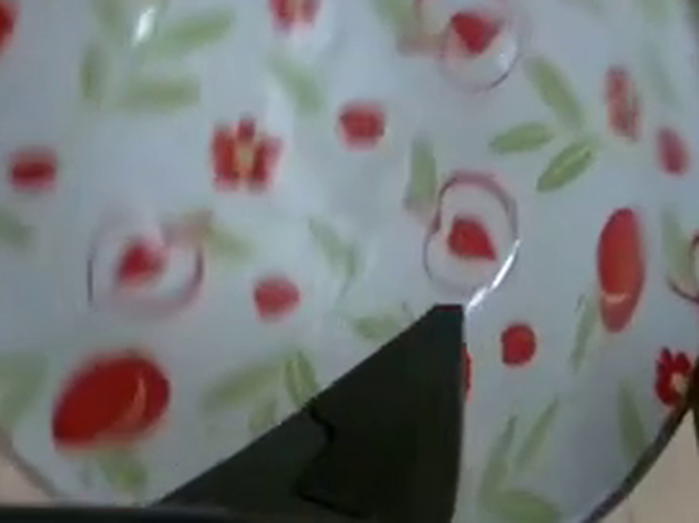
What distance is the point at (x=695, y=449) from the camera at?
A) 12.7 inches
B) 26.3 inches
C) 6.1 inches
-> C
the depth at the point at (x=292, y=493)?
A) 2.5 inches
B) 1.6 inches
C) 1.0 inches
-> A
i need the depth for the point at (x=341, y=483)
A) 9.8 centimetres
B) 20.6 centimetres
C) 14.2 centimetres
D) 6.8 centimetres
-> D
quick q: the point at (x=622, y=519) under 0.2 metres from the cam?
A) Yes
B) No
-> A
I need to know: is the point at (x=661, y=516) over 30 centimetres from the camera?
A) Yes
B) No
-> B
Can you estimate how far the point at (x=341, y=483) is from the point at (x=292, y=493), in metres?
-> 0.006 metres.
